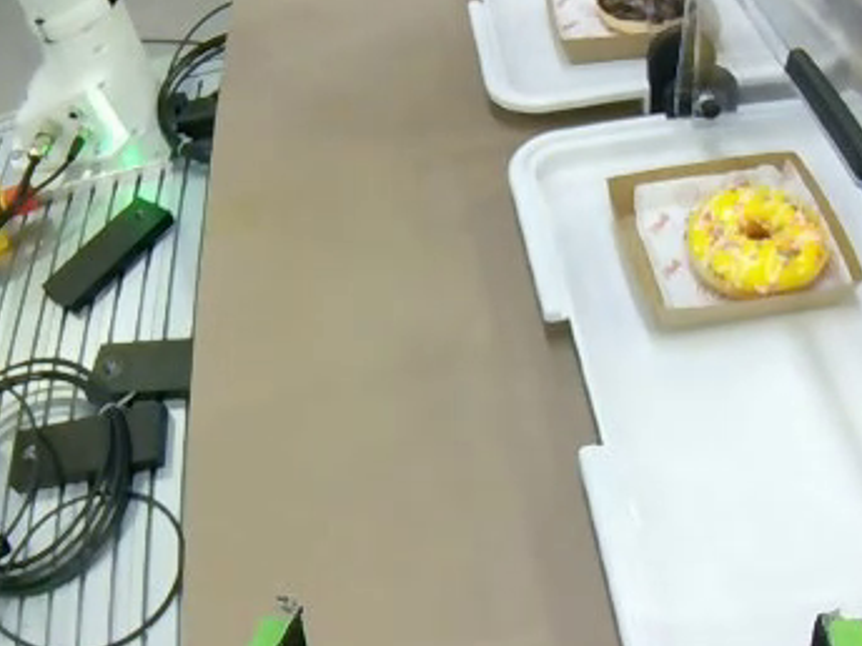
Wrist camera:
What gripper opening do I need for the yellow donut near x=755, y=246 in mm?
93
